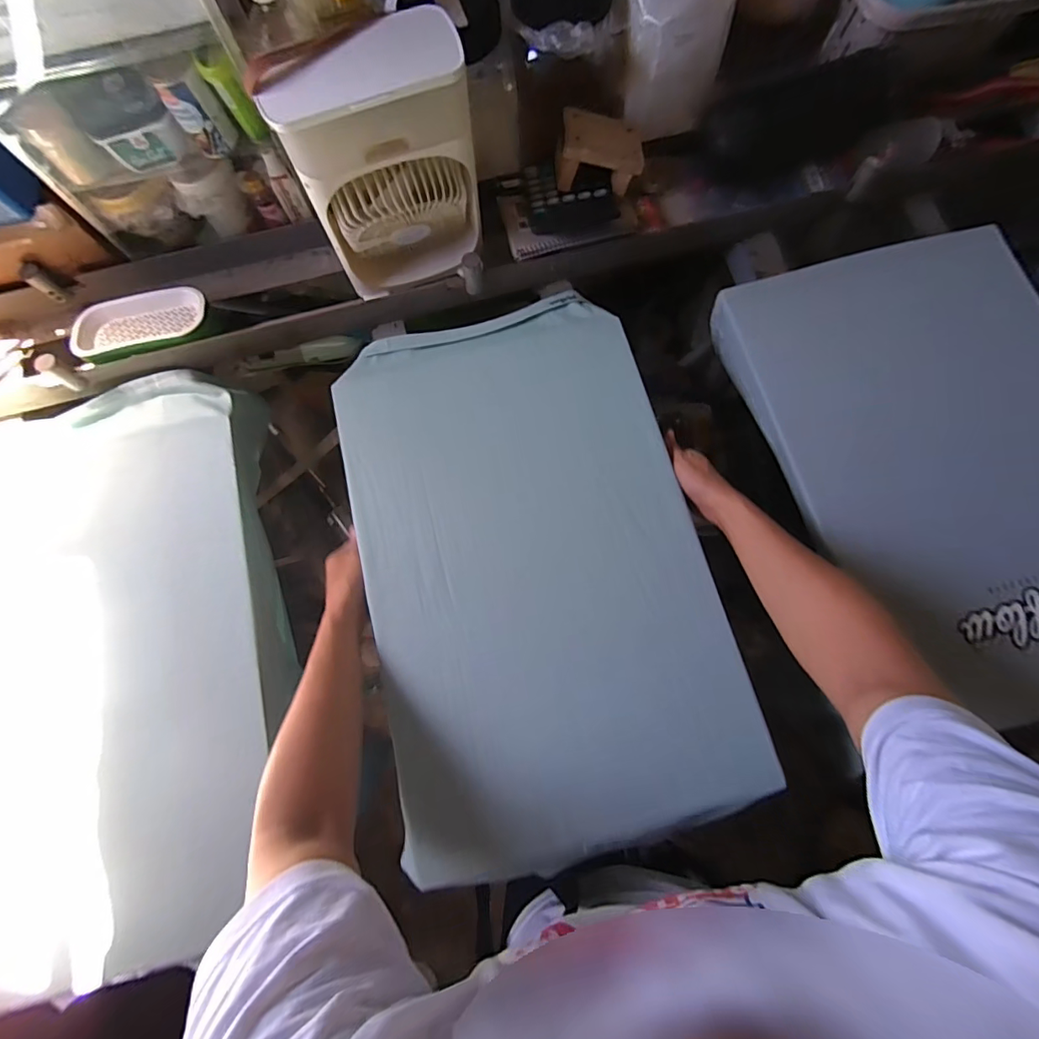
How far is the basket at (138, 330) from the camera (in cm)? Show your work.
Opposite edges: (68, 341), (208, 306)
Real size ≈ 20.2 cm
Size in pixels = sqrt((208 - 68)^2 + (341 - 306)^2) = 144 px
Focal length ≈ 470 px
Distance = focal length * real size / size in pixels = 470 * 20.2 / 144 = 65.9 cm
